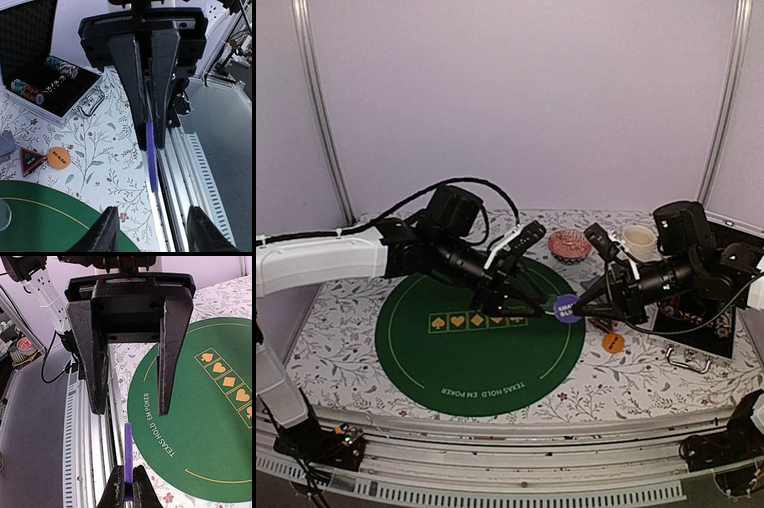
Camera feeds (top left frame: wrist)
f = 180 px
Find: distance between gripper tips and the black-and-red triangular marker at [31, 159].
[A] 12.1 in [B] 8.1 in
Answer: A
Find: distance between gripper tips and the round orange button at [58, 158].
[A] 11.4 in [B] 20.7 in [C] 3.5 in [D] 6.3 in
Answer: A
